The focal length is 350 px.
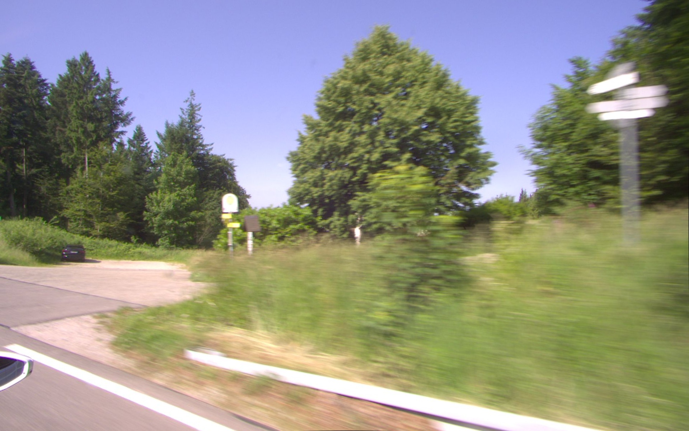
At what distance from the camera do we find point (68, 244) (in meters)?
38.8

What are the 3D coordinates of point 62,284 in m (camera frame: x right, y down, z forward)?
(-7.90, 1.68, 9.85)

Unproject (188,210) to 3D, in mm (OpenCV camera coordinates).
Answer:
(-22199, -1589, 49905)

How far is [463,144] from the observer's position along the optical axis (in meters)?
17.1

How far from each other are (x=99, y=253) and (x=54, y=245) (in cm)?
709

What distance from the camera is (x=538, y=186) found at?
1476cm

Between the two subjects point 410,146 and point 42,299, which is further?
point 410,146

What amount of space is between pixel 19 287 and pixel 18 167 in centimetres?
6351

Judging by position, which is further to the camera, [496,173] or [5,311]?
[496,173]

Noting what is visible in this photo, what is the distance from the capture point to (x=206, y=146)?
71.3 metres

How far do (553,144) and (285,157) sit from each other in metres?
13.2

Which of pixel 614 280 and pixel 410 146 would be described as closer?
pixel 614 280

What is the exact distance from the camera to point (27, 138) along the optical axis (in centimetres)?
5485

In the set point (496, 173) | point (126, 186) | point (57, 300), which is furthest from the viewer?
point (126, 186)

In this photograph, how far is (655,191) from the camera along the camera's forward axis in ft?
33.7

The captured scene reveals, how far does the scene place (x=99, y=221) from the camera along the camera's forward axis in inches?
1787

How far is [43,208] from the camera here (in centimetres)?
6507

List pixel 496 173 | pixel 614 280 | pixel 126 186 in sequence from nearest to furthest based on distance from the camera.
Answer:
1. pixel 614 280
2. pixel 496 173
3. pixel 126 186

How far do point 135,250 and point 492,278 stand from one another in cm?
4726

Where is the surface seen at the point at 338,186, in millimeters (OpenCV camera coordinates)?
(-318, -1592, 16607)

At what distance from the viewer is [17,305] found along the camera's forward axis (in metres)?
6.66

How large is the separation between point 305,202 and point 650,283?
49.7ft

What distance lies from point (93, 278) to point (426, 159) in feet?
44.3
